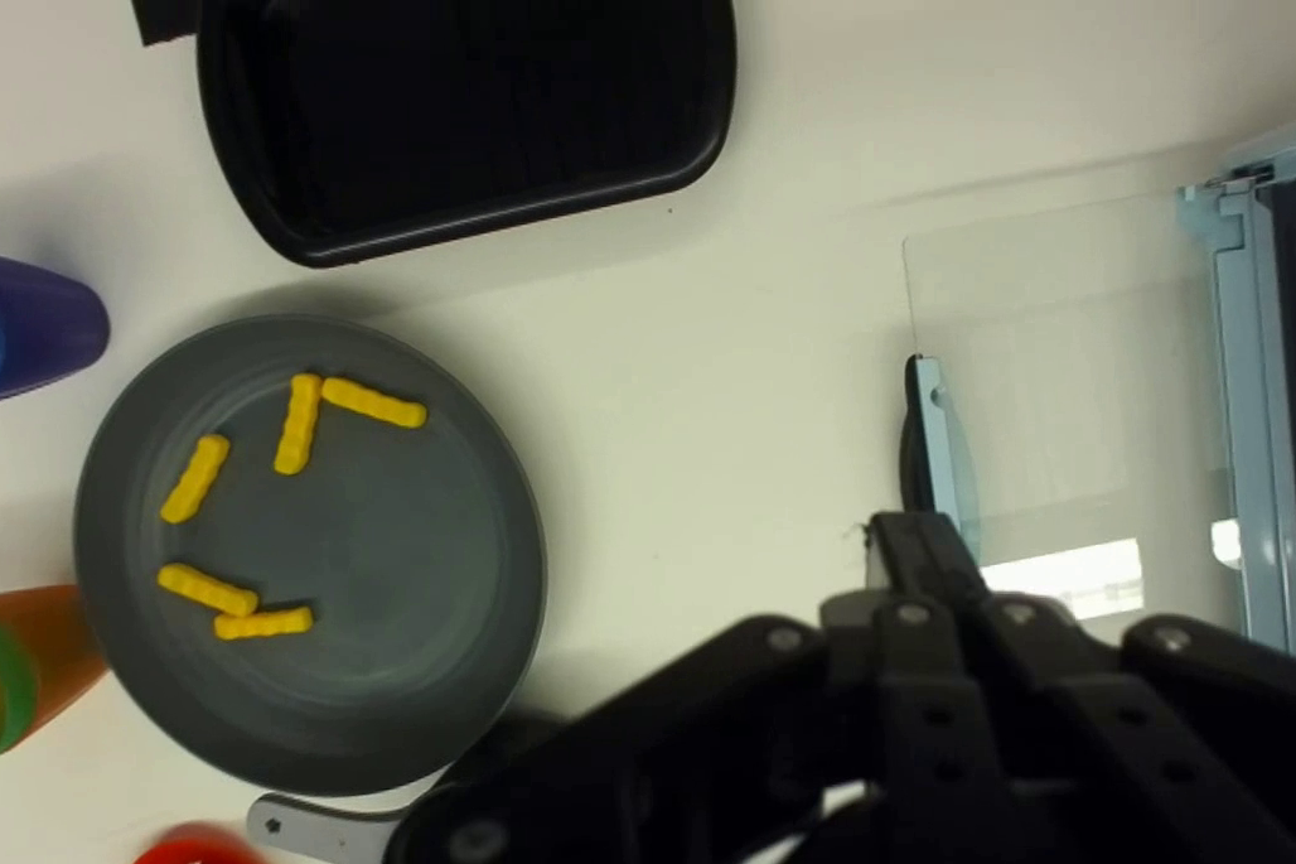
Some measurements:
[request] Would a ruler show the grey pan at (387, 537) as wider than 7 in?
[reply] yes
